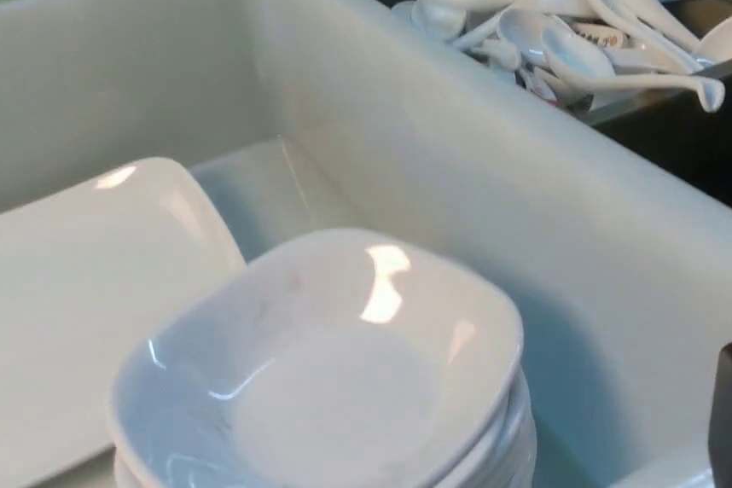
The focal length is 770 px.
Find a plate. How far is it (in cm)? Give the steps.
Location: (316, 389)
Opposite edges: (124, 365), (517, 365)
Span in pixels = 517 - 124 = 393 px
Real span ≈ 12.9 cm
Distance from the camera = focal length · real span / span in pixels = 770 · 12.9 / 393 = 25.3 cm
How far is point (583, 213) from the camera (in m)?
0.26
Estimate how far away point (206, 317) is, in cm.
27.8
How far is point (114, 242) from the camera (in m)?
0.49
